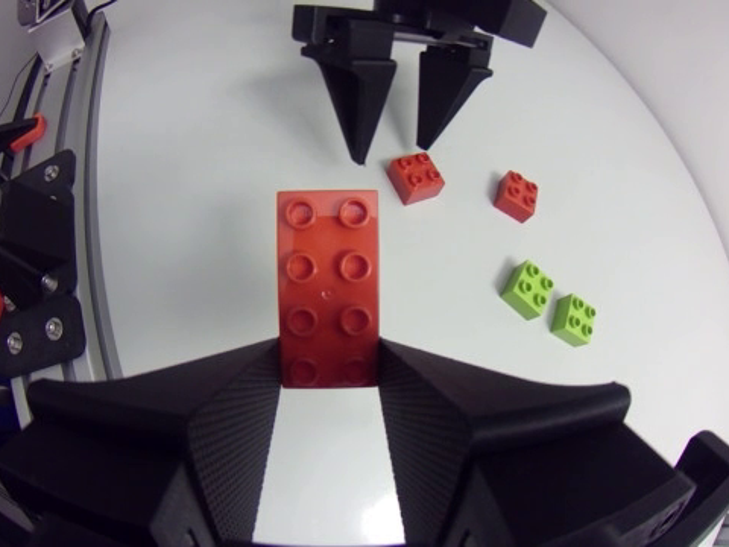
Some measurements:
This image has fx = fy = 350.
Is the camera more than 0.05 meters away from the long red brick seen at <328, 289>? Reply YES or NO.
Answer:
YES.
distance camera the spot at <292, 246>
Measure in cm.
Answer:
10.7 centimeters.
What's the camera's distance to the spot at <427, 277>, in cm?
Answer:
24.2 centimeters.
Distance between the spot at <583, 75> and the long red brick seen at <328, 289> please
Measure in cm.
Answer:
58.4 centimeters.
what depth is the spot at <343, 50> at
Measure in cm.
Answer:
13.9 centimeters.
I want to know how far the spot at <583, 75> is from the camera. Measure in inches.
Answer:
16.3 inches.
